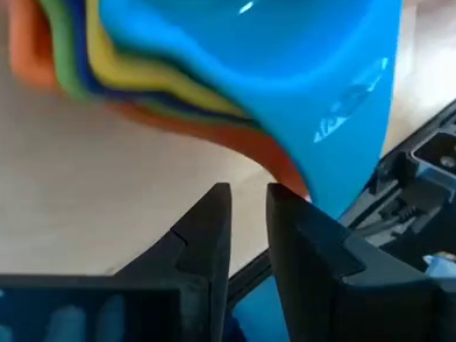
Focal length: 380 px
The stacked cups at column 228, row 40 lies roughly 5.1 cm from the fingertips.
